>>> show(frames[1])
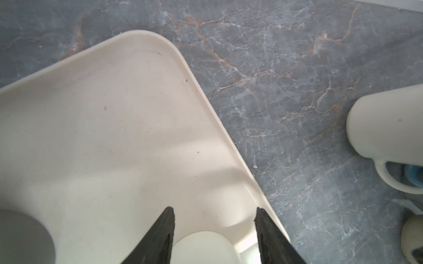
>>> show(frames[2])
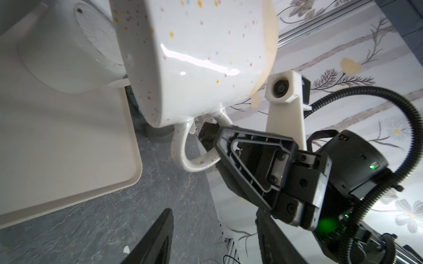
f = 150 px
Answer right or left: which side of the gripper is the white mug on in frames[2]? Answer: left
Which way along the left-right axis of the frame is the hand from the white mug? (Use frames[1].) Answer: left
